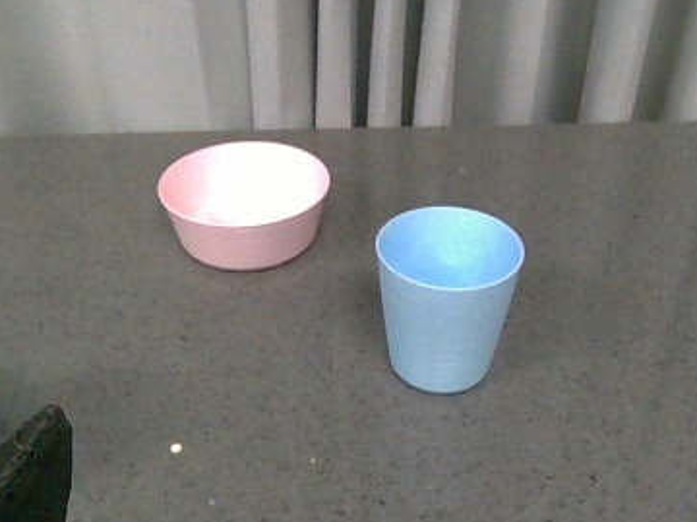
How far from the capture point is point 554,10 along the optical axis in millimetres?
677

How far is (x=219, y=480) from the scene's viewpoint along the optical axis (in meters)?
0.377

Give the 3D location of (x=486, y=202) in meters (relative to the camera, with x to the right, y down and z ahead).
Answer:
(0.109, -0.047, 0.613)

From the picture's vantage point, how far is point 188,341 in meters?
0.467

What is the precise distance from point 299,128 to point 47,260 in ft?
0.915

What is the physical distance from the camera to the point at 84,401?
423mm

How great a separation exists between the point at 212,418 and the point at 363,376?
8.8cm

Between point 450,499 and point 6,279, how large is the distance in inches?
13.27

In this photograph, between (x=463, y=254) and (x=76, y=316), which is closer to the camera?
(x=463, y=254)

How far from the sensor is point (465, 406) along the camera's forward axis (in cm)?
42.2

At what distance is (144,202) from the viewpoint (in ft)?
2.004

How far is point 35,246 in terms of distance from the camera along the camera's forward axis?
555mm

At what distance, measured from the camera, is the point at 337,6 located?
643mm

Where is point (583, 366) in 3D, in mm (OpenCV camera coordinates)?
(136, 61, 452)

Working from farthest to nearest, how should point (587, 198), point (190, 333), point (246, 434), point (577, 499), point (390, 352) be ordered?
1. point (587, 198)
2. point (190, 333)
3. point (390, 352)
4. point (246, 434)
5. point (577, 499)

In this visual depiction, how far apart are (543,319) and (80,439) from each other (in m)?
0.281

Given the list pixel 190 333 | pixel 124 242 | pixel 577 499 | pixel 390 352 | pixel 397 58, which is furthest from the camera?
pixel 397 58

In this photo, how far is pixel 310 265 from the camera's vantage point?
0.537 m

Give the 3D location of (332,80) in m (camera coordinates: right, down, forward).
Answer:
(-0.015, -0.163, 0.691)

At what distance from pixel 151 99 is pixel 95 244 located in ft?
0.672

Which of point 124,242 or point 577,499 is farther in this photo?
point 124,242

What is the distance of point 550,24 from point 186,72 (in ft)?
1.075

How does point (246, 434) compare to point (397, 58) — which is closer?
point (246, 434)
